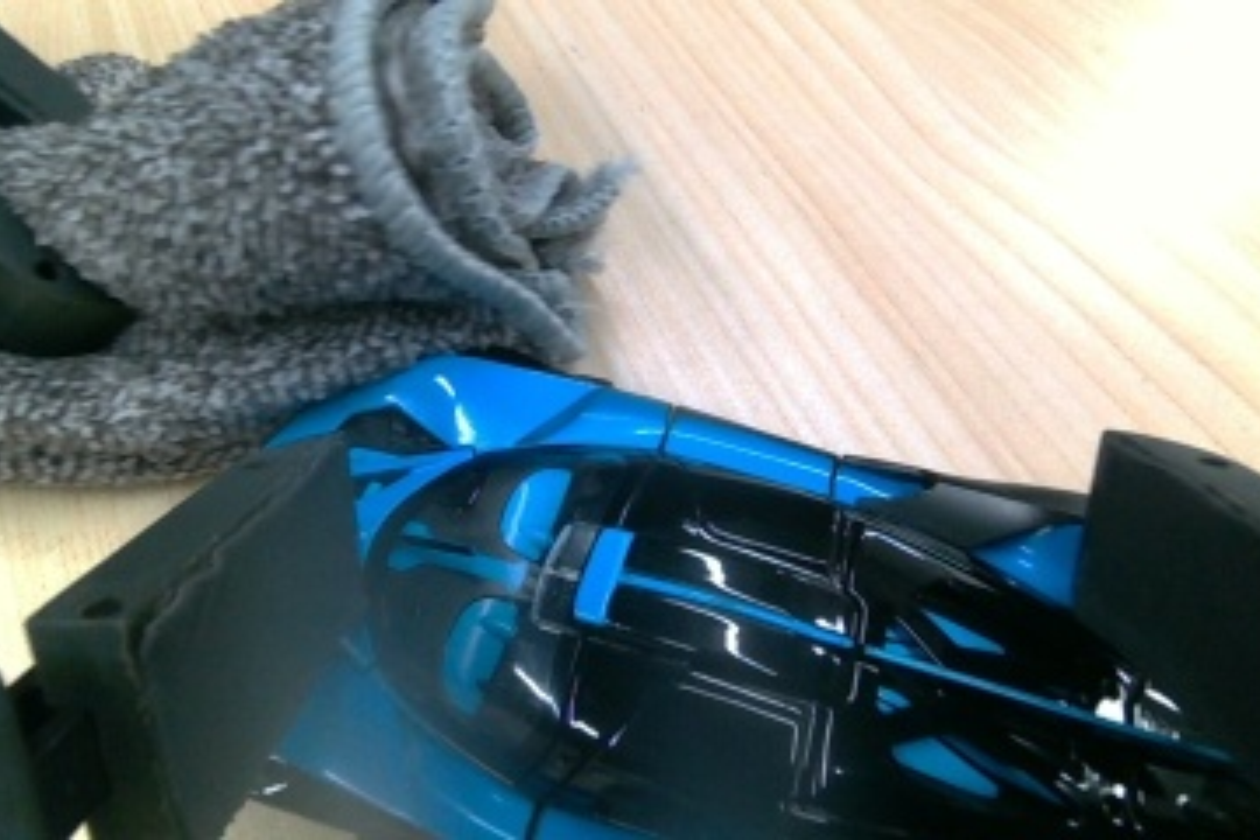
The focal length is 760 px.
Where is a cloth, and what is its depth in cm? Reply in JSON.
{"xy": [299, 194], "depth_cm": 9.5}
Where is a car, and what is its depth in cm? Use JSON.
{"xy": [715, 631], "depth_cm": 8.2}
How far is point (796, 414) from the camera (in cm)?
13.8
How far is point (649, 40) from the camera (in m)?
0.196
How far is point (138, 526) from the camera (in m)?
0.125
